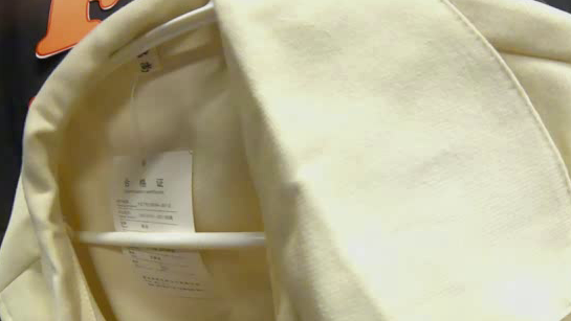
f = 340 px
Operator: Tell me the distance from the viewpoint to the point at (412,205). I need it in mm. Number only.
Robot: 71
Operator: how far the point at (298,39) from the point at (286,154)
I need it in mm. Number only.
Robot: 36
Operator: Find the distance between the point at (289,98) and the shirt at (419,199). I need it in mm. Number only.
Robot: 40
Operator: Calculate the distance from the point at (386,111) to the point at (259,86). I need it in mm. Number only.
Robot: 31
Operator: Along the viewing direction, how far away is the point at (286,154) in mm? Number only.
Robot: 74
